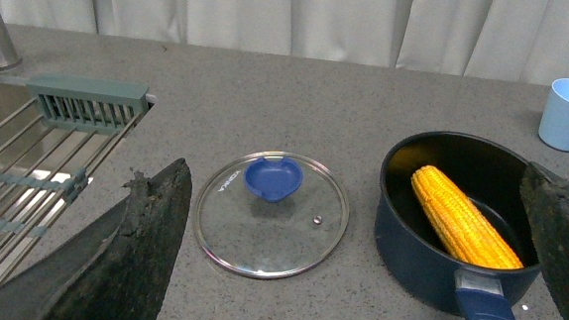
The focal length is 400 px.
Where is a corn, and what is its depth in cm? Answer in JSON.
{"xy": [470, 239], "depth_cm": 35.0}
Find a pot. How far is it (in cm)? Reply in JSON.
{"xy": [481, 293], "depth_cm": 29.1}
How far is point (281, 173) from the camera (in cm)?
42.5
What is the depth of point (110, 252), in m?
0.067
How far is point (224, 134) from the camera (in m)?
0.549
